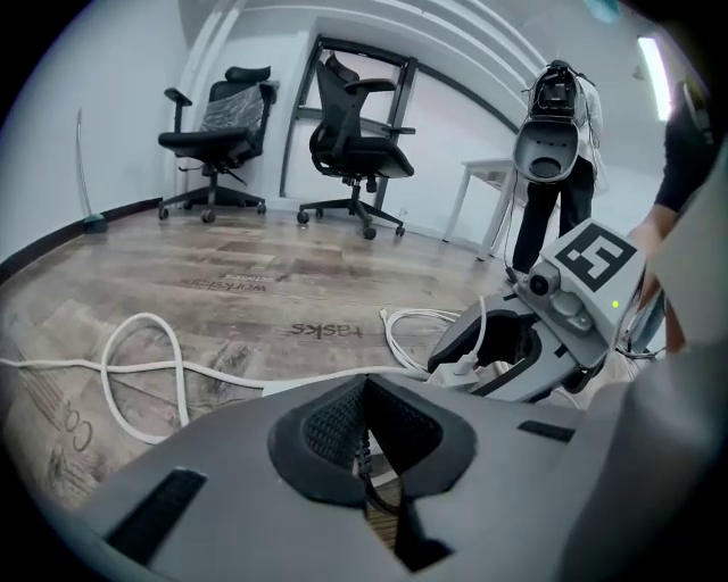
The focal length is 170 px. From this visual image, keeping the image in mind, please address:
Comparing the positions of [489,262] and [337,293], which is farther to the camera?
[489,262]

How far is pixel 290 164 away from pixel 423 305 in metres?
1.755

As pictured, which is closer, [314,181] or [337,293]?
[337,293]

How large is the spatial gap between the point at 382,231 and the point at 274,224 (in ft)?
2.305

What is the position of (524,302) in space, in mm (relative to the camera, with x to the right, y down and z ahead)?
(151, 12, 129)

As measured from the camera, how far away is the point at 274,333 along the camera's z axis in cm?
21.6

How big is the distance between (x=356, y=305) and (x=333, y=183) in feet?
5.292

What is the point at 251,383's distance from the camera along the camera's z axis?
0.478 feet

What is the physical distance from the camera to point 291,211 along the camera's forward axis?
1218 millimetres

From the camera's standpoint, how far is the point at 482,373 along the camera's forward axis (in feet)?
0.726

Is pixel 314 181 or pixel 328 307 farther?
pixel 314 181

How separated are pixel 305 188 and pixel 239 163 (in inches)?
26.36

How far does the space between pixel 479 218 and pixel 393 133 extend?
4.909 ft

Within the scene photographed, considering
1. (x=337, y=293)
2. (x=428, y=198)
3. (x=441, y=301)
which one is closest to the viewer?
(x=337, y=293)

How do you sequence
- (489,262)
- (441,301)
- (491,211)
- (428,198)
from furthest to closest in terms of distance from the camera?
(491,211), (428,198), (489,262), (441,301)

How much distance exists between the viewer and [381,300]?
352 mm

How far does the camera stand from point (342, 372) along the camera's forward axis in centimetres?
18.9

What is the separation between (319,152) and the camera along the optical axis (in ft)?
2.519

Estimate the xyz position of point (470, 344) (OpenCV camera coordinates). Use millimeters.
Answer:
(105, 55, 153)

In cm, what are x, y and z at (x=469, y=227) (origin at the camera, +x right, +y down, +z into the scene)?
(135.0, -82.0, 197.2)

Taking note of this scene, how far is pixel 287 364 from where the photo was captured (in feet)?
0.597

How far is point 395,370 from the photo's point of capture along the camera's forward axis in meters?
0.199

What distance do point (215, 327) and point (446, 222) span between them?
7.355ft
